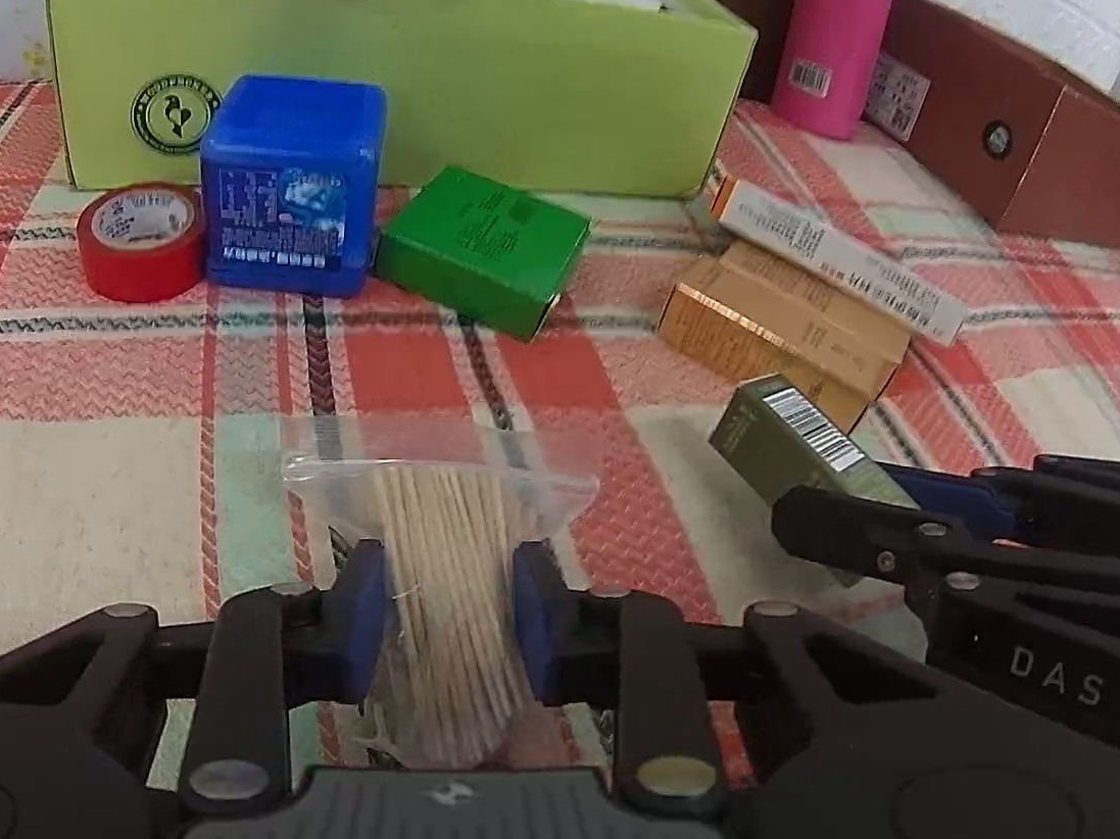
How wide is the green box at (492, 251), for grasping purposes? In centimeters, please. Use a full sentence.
The physical width of the green box at (492, 251) comes out to 6.2 centimeters.
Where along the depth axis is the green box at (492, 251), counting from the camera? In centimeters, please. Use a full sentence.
The distance between the lens and the green box at (492, 251) is 25.2 centimeters.
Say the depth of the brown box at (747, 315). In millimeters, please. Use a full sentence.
From the viewpoint of this photo, the brown box at (747, 315) is 248 millimeters away.
